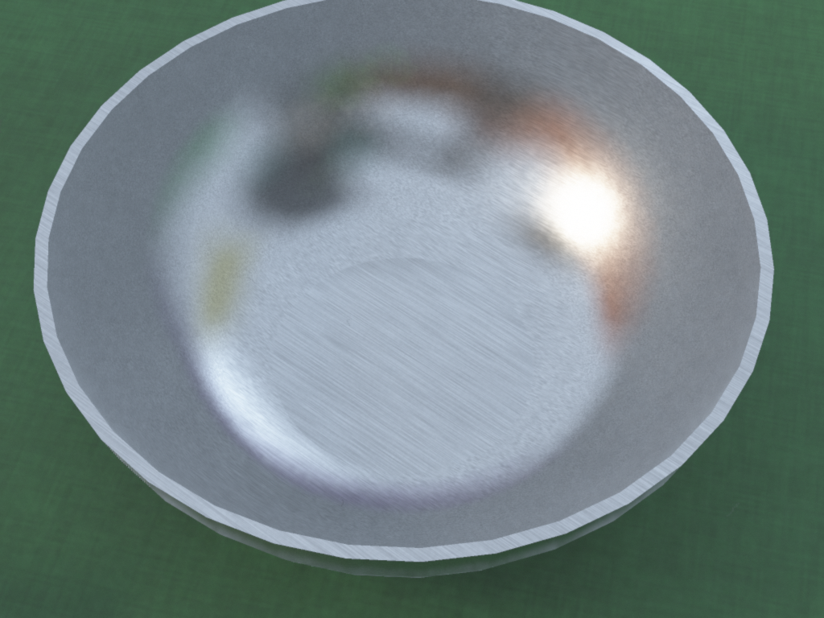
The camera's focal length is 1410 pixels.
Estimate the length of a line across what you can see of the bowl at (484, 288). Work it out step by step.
Real size ~ 16.6 cm
Endpoints: (34, 288), (772, 288)
Size in the image = 772 - 34 = 738 px
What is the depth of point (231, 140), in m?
0.381
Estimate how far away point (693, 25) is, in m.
0.455
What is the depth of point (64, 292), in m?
0.327
